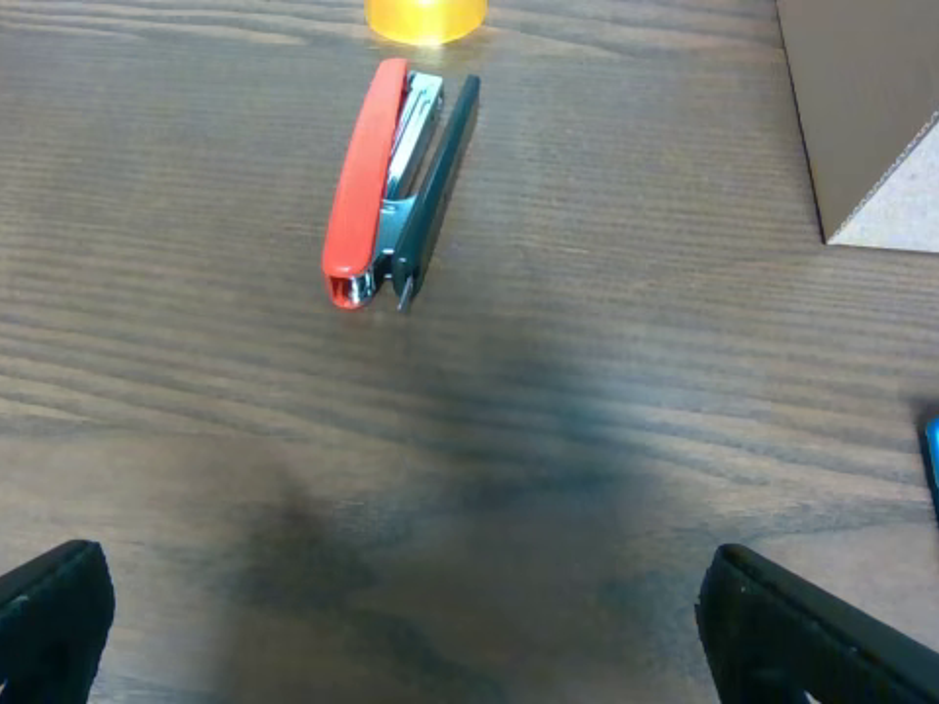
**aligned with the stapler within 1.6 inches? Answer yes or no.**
yes

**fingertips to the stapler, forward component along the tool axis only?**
5.1 inches

